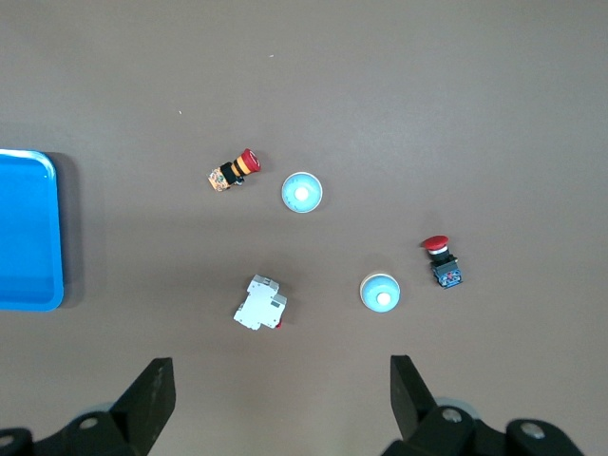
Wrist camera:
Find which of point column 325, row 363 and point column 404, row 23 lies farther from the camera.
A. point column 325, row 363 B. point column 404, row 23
A
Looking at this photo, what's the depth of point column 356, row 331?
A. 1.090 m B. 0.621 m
B
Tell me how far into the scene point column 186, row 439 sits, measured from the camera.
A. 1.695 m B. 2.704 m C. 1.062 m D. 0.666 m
D
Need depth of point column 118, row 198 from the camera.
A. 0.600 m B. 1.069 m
A
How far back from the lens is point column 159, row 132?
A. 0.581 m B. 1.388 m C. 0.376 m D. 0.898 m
A
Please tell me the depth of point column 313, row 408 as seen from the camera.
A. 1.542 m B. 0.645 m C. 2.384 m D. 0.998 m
B
